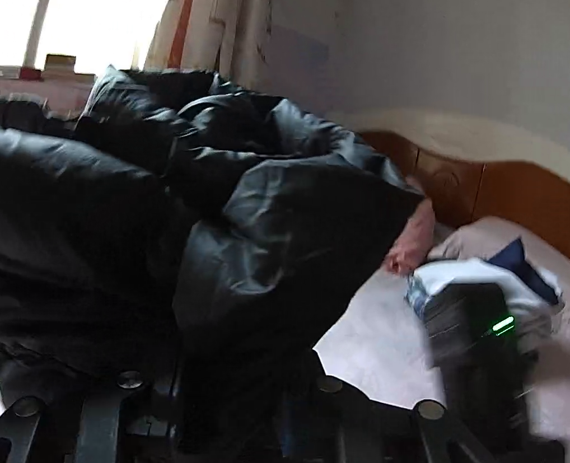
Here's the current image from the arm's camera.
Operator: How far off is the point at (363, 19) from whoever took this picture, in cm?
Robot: It's roughly 155.4 cm from the lens.
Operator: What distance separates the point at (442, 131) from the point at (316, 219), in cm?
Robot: It comes to 143.4 cm.
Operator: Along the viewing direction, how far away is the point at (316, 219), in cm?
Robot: Depth: 8.9 cm.
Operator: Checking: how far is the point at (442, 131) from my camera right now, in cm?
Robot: The camera is 129.3 cm from the point at (442, 131).
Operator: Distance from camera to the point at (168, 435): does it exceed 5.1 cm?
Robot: yes
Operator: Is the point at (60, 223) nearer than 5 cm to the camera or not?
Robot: no
